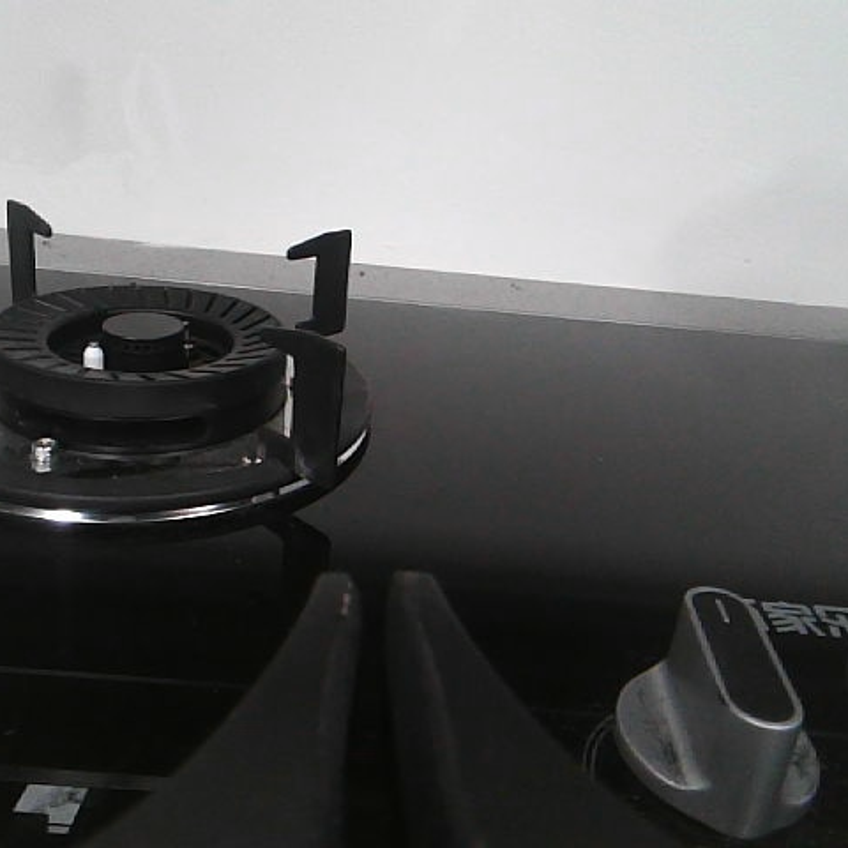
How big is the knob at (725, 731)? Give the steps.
Physical span: about 3.8 cm
Edges: (675, 807), (777, 654)
Span in the image = sqrt((777 - 675)^2 + (807 - 654)^2) = 184 px
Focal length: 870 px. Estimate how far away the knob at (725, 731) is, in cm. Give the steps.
Depth = focal length * physical span / span in the image = 870 * 3.8 / 184 = 18.0 cm
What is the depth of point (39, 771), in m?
0.185
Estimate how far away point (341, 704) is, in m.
0.079
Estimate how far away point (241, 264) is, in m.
0.566
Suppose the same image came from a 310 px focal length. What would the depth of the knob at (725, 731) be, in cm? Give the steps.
Depth = focal length * physical span / span in the image = 310 * 3.8 / 184 = 6.4 cm
